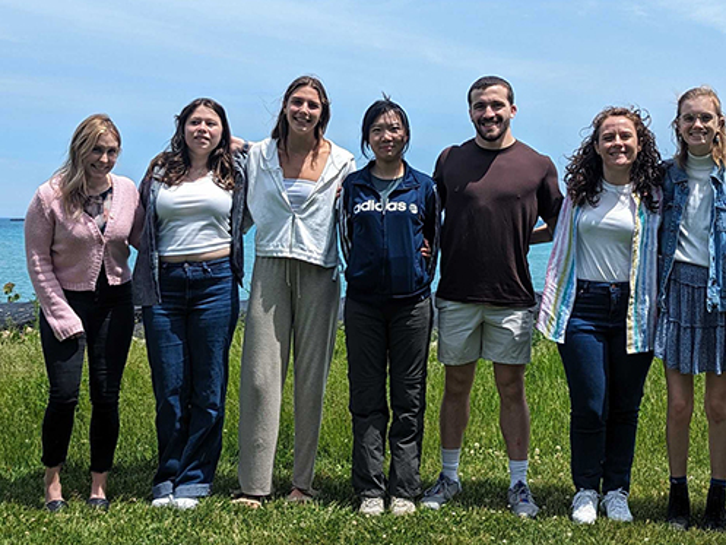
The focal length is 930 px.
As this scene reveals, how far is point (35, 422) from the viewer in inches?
276

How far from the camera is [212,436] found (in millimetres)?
5531

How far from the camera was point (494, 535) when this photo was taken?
16.0 ft

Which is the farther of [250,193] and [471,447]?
[471,447]

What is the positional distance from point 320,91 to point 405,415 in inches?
75.4

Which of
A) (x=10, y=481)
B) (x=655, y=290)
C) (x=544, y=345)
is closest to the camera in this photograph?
(x=655, y=290)

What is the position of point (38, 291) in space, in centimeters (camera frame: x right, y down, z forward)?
(-172, 10, 516)

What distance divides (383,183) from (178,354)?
1506 millimetres

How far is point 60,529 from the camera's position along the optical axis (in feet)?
16.7

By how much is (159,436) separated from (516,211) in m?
2.43

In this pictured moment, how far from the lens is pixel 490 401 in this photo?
7.53 meters

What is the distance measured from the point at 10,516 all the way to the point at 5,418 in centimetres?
179

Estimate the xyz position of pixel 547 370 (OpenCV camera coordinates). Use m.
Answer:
(1.71, 0.91, 8.51)

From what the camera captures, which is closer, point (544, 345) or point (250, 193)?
point (250, 193)

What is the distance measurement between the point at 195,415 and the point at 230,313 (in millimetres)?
634

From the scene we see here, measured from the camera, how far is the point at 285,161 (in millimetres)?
5402

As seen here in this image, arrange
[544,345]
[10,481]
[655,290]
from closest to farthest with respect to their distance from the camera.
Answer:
[655,290] → [10,481] → [544,345]

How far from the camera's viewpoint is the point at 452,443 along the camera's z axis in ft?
18.2

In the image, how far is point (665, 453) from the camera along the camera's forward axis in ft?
21.9

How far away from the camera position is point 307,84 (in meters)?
5.32

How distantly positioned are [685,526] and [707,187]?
6.04 feet

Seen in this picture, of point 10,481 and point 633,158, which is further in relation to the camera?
point 10,481

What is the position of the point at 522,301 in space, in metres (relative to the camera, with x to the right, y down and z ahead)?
(0.89, 0.16, 5.16)
